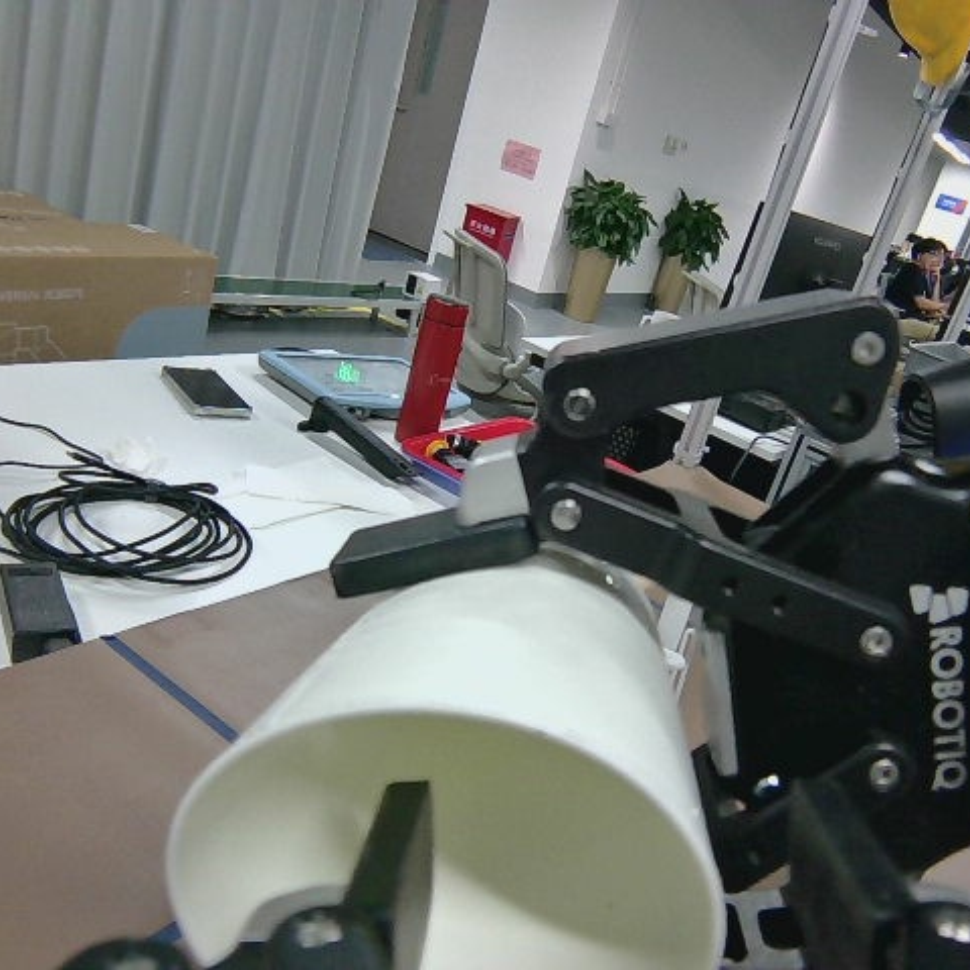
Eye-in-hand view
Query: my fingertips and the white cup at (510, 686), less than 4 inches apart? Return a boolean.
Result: True
